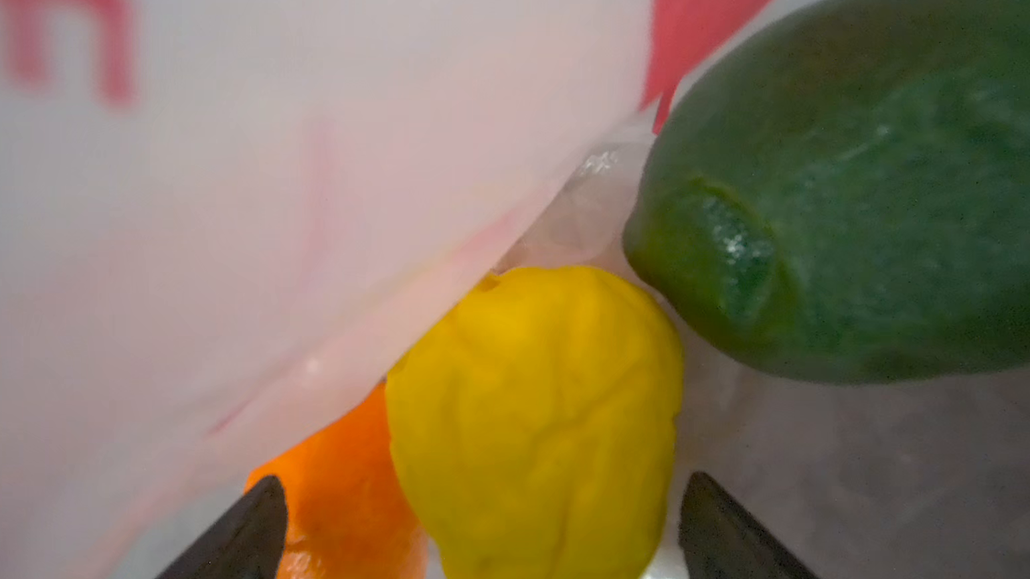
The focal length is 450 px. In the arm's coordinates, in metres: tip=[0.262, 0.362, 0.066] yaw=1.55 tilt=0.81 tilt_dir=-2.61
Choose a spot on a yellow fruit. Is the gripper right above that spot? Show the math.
Yellow fruit: pixel (533, 441)
Going straight down, the gripper lands at: (479, 496)
Error right in the picture ≈ 0.015 m
Error up in the picture ≈ 0.013 m
Picture right, in the arm's axes = (cos(yaw), sin(yaw)) = (cos(1.55), sin(1.55)) = (0.021, 1.000)
Picture up, in the arm's axes = (-sin(yaw), cos(yaw)) = (-1.000, 0.021)
Move = error right * picture right + error up * picture up = 0.015 * (0.021, 1.000) + 0.013 * (-1.000, 0.021) = (-0.013, 0.015) m
Target = tip + move = (0.262, 0.362) + (-0.013, 0.015) = (0.249, 0.377) m
Length of the move = sqrt((-0.013)^2 + 0.015^2) = 0.01985 m
Lined up (within 0.02 m)? 0.01985 < 0.02, so yes
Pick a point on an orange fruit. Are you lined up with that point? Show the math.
Orange fruit: pixel (339, 531)
Going straight down, the gripper lands at: (479, 496)
Error right in the picture ≈ -0.038 m
Error up in the picture ≈ -0.012 m
Picture right, in the arm's axes = (cos(yaw), sin(yaw)) = (cos(1.55), sin(1.55)) = (0.021, 1.000)
Picture up, in the arm's axes = (-sin(yaw), cos(yaw)) = (-1.000, 0.021)
Move = error right * picture right + error up * picture up = -0.038 * (0.021, 1.000) + (-0.012) * (-1.000, 0.021) = (0.011, -0.038) m
Target = tip + move = (0.262, 0.362) + (0.011, -0.038) = (0.273, 0.324) m
Length of the move = sqrt(0.011^2 + (-0.038)^2) = 0.040 m
Lined up (within 0.02 m)? 0.040 >= 0.02, so no
